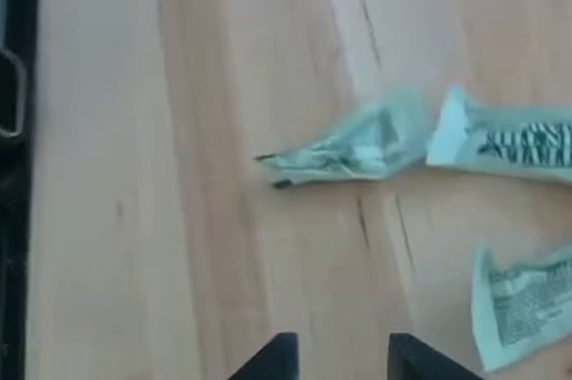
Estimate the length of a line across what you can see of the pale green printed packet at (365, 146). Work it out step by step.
Actual span ≈ 5.6 cm
Opposite edges: (279, 187), (430, 117)
Span in the image = √((430 - 279)² + (187 - 117)²) = 166 px
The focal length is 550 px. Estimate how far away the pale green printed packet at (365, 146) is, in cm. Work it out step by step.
Depth = focal length · actual span / span in the image = 550 · 5.6 / 166 = 18.6 cm
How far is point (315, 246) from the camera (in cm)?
18.2
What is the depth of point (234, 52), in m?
0.22
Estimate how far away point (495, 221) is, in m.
0.17
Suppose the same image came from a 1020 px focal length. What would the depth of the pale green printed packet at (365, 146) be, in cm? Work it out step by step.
Depth = focal length · actual span / span in the image = 1020 · 5.6 / 166 = 34.4 cm
